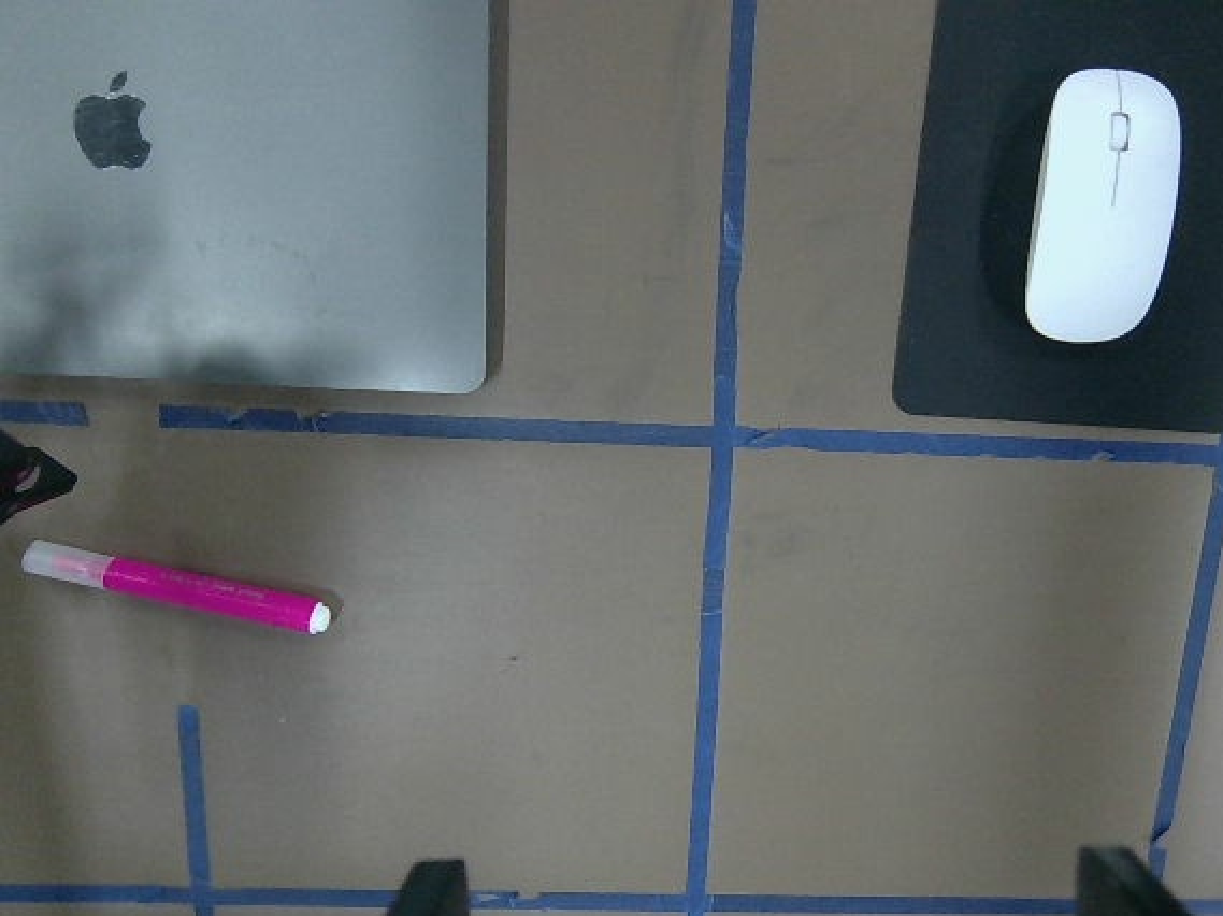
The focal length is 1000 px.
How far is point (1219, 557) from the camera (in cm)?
47.5
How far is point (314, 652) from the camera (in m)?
0.46
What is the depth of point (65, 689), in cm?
45.8
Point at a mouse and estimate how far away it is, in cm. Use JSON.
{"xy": [1110, 151], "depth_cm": 40.8}
